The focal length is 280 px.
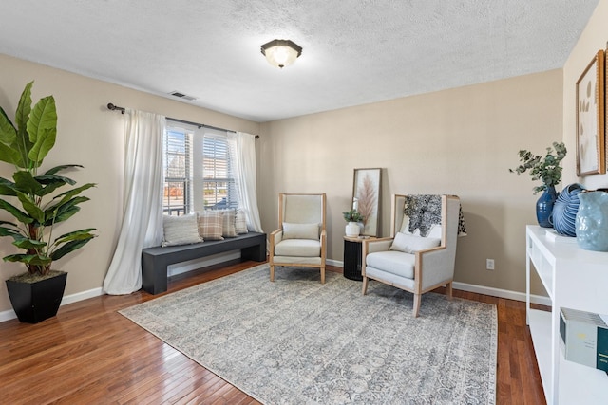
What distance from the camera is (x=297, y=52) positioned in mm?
2348

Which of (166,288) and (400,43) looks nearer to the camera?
(400,43)

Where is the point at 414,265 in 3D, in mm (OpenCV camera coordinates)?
(1035, 586, 2654)

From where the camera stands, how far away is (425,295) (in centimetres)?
315

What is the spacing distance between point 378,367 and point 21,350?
2578 mm

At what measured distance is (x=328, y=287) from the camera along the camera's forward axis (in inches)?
134

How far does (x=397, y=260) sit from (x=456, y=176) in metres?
1.34

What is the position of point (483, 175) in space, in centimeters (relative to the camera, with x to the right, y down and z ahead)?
(200, -30, 317)

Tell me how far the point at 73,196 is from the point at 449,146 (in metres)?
4.17

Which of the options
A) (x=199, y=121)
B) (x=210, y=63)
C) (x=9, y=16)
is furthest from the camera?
(x=199, y=121)

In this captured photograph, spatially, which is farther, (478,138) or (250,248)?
(250,248)

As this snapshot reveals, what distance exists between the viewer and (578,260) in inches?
46.5

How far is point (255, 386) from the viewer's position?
5.63 feet

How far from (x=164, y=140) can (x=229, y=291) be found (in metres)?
2.19

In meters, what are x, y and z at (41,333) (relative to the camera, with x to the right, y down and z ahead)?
(-2.16, 1.08, 2.33)

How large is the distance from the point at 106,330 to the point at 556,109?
4.63 m

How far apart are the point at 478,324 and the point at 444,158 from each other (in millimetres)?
1856

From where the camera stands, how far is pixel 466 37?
2.22 meters

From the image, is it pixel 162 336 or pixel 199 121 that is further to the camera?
pixel 199 121

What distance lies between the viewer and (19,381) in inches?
69.1

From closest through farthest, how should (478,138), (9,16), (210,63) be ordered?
(9,16) < (210,63) < (478,138)

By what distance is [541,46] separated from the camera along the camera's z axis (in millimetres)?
2346

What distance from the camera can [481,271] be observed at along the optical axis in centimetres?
321
